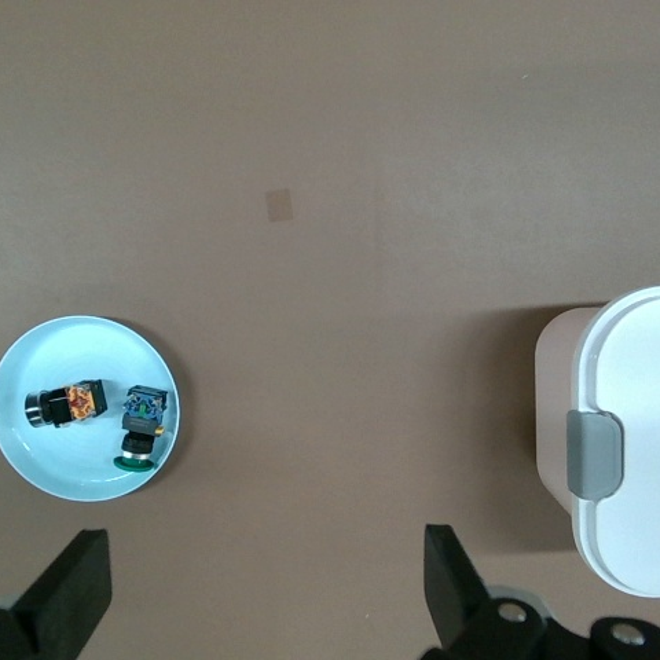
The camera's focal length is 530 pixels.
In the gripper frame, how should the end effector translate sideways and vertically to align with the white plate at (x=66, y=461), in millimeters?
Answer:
left by 233, then down by 98
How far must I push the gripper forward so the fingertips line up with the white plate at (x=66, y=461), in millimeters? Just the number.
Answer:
370
